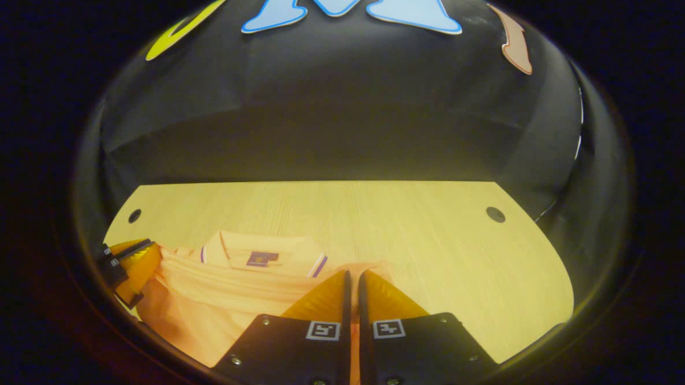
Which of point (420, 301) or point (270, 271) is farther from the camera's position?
point (270, 271)

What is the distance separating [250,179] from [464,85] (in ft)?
1.507

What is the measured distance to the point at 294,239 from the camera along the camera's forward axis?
24.1cm

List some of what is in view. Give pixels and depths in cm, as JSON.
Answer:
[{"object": "shirt", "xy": [224, 294], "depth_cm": 14.4}, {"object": "table", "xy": [431, 242], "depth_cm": 24.4}]

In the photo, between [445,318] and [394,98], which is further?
[394,98]

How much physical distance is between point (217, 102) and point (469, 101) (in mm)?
448

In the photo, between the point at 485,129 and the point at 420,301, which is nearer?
the point at 420,301

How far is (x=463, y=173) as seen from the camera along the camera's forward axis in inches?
14.74

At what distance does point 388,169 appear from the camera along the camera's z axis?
0.355m

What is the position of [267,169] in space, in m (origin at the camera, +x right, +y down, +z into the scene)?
(-0.142, -0.051, 0.330)

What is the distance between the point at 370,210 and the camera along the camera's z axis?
30.3 centimetres

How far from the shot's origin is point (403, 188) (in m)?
0.359

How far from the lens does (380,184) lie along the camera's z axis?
14.39 inches

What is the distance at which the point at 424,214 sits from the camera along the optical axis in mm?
296

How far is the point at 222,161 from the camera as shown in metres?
0.303

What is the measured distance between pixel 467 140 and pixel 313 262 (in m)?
0.383

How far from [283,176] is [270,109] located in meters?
0.150

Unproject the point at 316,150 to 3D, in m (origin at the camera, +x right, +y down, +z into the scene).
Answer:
(-0.046, -0.084, 0.312)
